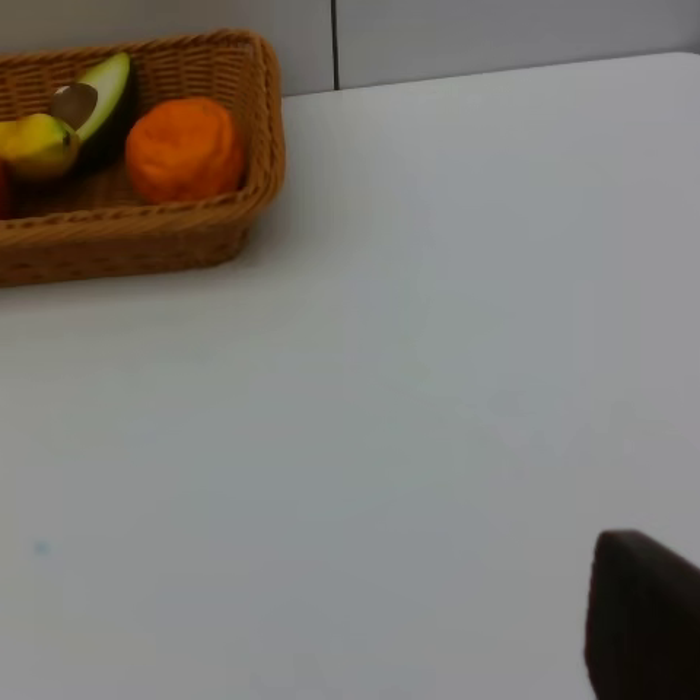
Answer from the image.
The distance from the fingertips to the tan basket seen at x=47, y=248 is 41cm.
